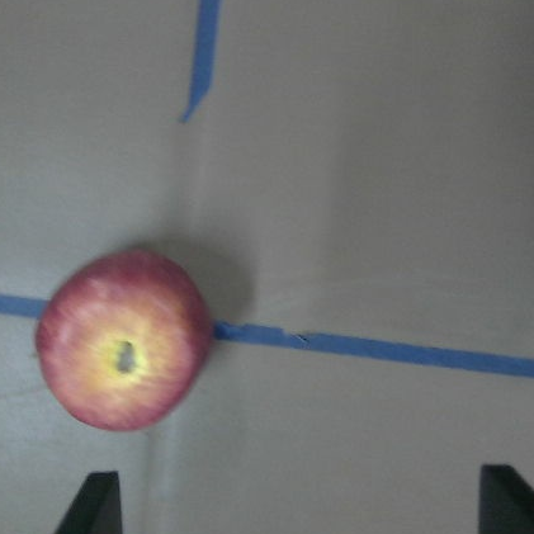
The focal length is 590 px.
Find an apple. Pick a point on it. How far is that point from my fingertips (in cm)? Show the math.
Where the fingertips would meet: pixel (295, 480), depth ~ 16.0 cm
Apple: pixel (124, 331), depth ~ 24.1 cm
Forward = object depth - fingertip depth = 24.1 - 16.0 = 8.1 cm
Right of the fingertips ~ -6.4 cm
Down from the fingertips ~ -3.2 cm
Straight-line distance = sqrt(forward**2 + right**2 + down**2) = sqrt(8.1**2 + (-6.4)**2 + (-3.2)**2) = 10.8 cm
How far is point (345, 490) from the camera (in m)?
0.307
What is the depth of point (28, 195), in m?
0.286
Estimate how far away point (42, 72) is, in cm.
27.8
